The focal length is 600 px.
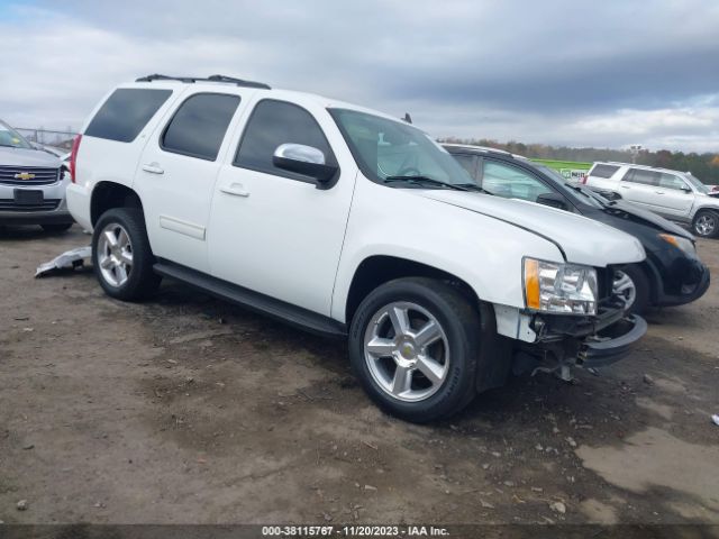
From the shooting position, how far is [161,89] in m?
5.28

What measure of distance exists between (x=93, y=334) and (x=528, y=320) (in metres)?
3.29

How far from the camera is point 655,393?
4539 mm

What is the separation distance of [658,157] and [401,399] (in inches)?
1526

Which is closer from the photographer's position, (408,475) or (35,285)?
(408,475)

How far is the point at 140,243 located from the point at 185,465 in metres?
2.69

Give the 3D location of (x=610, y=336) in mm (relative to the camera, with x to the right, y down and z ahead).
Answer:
(1537, 409, 3643)

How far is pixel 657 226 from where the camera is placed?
6805 millimetres

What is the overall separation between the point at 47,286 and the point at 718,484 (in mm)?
5771

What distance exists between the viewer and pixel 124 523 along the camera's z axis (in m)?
2.45

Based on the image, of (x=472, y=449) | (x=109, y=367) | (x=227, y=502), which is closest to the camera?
(x=227, y=502)

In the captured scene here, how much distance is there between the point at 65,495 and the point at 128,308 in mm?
2878

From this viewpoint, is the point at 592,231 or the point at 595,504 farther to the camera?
the point at 592,231

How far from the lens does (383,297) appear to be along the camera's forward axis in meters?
3.55

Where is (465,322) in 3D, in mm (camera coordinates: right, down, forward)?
(582, 292, 3260)

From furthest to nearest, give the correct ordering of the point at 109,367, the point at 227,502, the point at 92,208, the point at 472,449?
the point at 92,208, the point at 109,367, the point at 472,449, the point at 227,502

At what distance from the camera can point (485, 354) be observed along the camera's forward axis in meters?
3.30

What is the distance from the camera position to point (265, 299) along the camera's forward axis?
4301 millimetres

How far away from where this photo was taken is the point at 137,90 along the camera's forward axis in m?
5.48

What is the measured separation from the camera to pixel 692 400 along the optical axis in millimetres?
4477

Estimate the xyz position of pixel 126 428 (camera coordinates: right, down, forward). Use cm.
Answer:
(-126, 86, 322)

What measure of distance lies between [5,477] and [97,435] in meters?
0.50

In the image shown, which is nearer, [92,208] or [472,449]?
[472,449]
